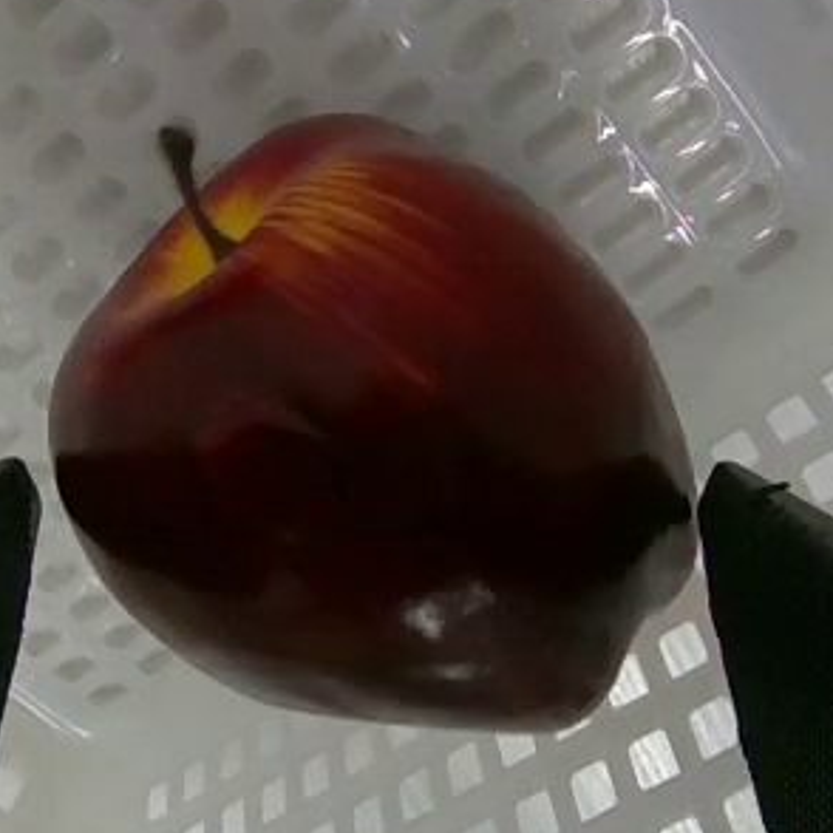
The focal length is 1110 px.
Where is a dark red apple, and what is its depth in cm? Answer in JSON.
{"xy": [355, 415], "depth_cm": 12.0}
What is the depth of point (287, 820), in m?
0.20
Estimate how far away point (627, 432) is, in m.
0.13
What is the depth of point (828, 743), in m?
0.10
